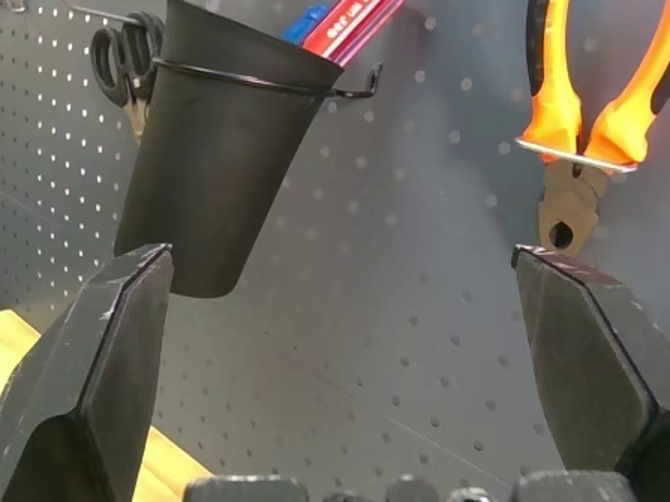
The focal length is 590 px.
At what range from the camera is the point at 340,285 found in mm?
342

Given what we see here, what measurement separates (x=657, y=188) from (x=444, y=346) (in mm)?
123

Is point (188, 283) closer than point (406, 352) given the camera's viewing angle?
Yes

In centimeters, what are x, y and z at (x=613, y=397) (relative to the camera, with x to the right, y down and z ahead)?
(4.1, 2.1, 8.9)

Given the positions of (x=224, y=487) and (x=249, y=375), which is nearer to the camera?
(x=224, y=487)

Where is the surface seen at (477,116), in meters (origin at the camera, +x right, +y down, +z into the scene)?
(0.066, -0.063, 0.277)

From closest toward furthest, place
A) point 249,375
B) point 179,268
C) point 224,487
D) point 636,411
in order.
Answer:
point 224,487
point 636,411
point 179,268
point 249,375

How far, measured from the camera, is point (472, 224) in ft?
0.943

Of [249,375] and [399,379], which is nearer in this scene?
[399,379]

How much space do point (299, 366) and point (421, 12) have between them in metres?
0.217

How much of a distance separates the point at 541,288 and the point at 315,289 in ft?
0.800

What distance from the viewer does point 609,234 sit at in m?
0.253

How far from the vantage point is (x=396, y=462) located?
339mm

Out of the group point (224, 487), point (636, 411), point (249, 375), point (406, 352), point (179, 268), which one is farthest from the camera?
point (249, 375)

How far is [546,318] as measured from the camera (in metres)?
0.114

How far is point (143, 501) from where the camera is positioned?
0.407 meters

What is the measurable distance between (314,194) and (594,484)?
0.940 ft

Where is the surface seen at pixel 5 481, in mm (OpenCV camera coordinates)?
(-38, 27, 66)

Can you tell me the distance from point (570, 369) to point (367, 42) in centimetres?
23.8

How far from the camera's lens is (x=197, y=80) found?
232 millimetres

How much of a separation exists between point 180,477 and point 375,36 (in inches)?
13.23

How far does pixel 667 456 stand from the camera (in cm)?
8.2

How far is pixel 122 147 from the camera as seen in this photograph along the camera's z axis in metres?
0.441
